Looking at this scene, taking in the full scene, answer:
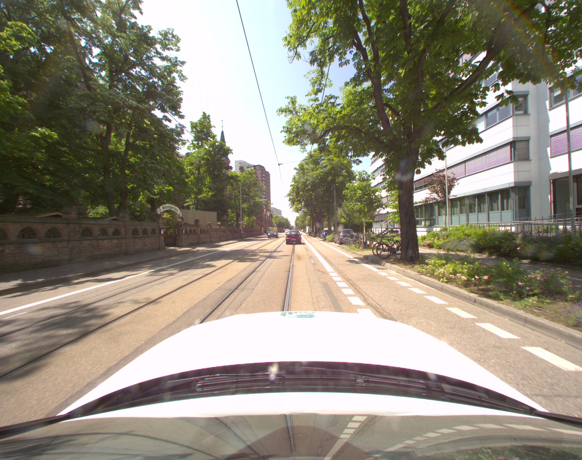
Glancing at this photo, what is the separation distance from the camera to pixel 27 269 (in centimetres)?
908

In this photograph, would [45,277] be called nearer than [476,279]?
No

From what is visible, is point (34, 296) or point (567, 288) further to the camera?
point (34, 296)

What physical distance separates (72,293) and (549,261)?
50.3ft

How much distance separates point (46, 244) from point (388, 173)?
15862mm

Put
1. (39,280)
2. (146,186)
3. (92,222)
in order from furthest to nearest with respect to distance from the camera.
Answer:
(146,186), (92,222), (39,280)

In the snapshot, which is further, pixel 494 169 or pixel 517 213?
pixel 494 169

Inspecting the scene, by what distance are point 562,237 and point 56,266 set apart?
20409mm

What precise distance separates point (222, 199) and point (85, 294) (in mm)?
33428

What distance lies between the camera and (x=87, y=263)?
11.4 meters

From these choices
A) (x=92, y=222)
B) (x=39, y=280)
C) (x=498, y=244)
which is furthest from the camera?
(x=92, y=222)

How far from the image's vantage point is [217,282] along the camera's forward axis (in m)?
6.76

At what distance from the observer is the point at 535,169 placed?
48.8ft

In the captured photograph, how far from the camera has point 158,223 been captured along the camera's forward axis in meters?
17.9

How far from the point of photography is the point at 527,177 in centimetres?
1482

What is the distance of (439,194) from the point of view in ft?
57.0

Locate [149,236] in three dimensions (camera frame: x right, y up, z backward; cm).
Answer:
(-1119, -61, -1677)

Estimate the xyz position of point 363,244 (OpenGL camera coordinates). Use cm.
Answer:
(467, -104, -1487)

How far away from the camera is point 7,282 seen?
7.53 meters

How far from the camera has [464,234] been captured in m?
12.6

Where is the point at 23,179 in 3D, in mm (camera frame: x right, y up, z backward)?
(-16242, 2911, -13006)

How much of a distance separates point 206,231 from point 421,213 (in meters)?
26.7

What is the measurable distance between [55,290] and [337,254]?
11997mm
